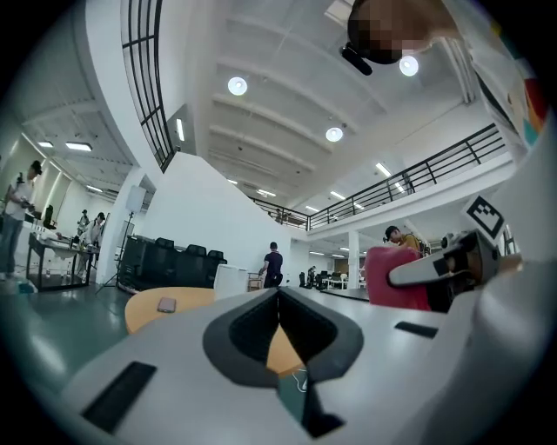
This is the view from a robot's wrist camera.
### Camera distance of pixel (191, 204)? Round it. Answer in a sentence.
The depth of pixel (191, 204) is 299cm.

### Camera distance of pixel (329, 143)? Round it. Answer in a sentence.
The depth of pixel (329, 143) is 539cm.

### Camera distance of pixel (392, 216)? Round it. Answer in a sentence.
The depth of pixel (392, 216) is 296cm.

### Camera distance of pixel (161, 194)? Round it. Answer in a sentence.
The depth of pixel (161, 194) is 270cm.

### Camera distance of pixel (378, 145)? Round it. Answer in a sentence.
The depth of pixel (378, 145) is 400cm.

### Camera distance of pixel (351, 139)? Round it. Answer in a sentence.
The depth of pixel (351, 139) is 481cm.

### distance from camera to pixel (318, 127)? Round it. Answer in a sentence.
The camera sees pixel (318, 127) at a depth of 469cm.

